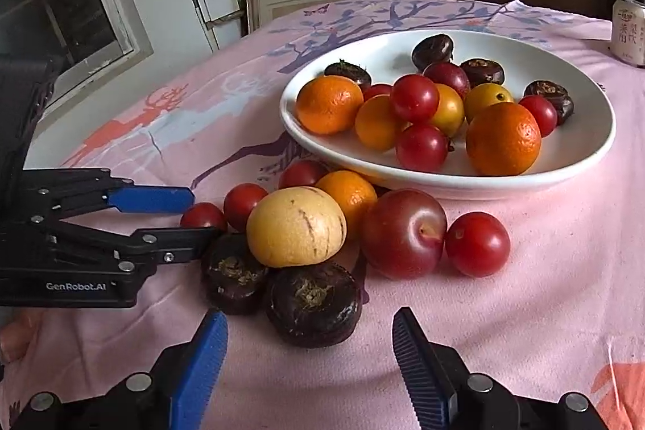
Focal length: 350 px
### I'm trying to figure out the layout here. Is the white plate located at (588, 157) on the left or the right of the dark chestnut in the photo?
right

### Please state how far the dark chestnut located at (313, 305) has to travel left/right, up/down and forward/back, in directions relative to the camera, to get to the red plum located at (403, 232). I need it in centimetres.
3.7cm to the right / 2.9cm up / 0.2cm forward

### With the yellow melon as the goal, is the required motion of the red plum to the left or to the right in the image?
left

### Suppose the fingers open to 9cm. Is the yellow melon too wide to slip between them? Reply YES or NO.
NO

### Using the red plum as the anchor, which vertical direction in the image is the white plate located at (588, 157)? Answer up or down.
up

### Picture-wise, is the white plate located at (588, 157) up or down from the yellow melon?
up

